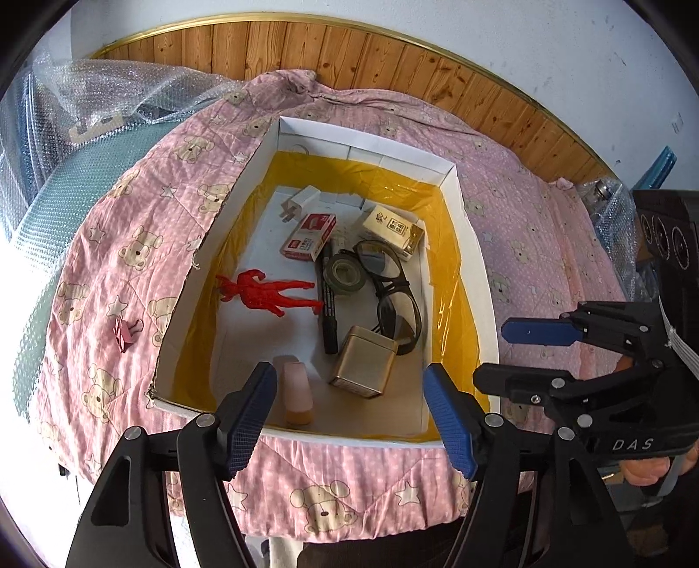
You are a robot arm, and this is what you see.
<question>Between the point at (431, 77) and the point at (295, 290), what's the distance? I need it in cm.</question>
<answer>62.5 centimetres</answer>
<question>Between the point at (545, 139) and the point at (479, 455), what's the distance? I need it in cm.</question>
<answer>93.1 centimetres</answer>
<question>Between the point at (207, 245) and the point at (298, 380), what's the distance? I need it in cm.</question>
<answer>13.3 centimetres</answer>
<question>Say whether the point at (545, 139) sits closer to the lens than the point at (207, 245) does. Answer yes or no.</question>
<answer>no</answer>
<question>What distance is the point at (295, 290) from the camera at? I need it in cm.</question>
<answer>29.3 centimetres</answer>
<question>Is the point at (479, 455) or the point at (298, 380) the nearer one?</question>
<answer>the point at (479, 455)</answer>
